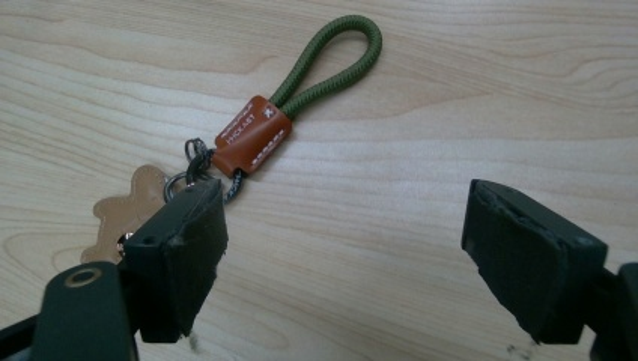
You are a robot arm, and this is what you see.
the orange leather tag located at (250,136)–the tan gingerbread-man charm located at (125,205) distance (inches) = 2.8
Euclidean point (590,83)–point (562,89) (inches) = 0.5
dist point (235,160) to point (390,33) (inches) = 4.0
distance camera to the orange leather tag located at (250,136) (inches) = 5.9
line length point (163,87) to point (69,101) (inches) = 2.2
